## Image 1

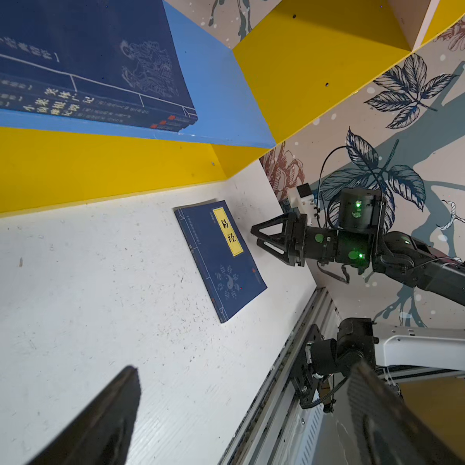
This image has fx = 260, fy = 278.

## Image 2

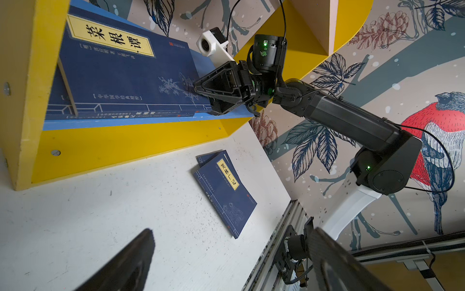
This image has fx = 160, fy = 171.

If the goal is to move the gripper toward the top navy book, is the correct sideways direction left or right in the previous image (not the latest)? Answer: left
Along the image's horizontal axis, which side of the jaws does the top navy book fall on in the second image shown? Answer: left
